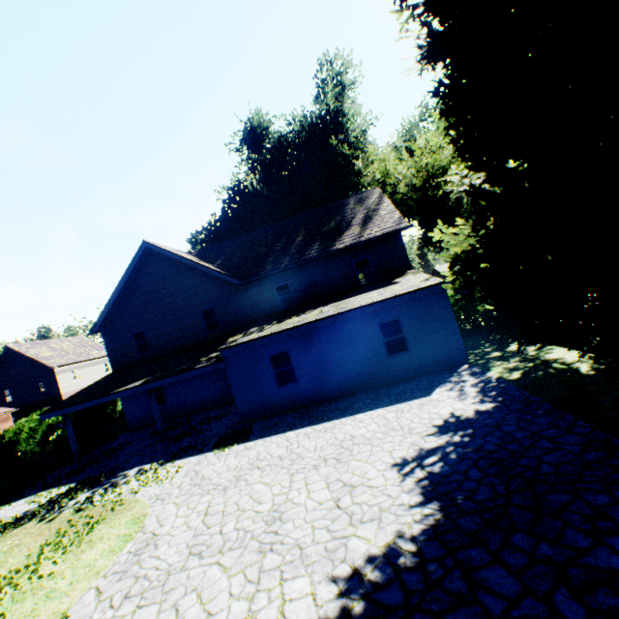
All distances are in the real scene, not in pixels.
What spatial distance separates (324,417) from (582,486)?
7606 millimetres

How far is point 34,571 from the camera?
22.7 ft

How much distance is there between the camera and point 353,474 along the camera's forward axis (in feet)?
22.8

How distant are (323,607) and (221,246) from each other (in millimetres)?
23044

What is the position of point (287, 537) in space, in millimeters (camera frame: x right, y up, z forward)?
(-391, -4097, 5566)

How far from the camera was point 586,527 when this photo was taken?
402 cm

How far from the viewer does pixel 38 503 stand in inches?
447

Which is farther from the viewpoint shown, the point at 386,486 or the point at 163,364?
the point at 163,364

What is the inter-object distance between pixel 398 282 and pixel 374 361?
438 cm

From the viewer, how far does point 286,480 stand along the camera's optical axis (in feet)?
24.9

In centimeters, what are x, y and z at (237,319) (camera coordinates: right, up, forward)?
(-449, -63, 1927)

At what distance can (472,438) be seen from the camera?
273 inches

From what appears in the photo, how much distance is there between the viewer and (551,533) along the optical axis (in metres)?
4.09

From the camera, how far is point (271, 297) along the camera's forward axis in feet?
62.1

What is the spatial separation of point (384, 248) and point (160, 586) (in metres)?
16.6

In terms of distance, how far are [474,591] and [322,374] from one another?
32.9 ft

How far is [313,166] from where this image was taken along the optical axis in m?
28.3

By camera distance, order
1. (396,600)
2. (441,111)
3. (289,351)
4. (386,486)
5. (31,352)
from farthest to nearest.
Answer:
1. (31,352)
2. (289,351)
3. (441,111)
4. (386,486)
5. (396,600)

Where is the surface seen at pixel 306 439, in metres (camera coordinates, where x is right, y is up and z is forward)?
(-0.11, -4.09, 9.74)

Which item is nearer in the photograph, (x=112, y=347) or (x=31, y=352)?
(x=112, y=347)

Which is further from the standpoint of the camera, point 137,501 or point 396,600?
point 137,501

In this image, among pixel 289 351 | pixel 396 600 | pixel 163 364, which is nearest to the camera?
pixel 396 600

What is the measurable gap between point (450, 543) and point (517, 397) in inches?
208
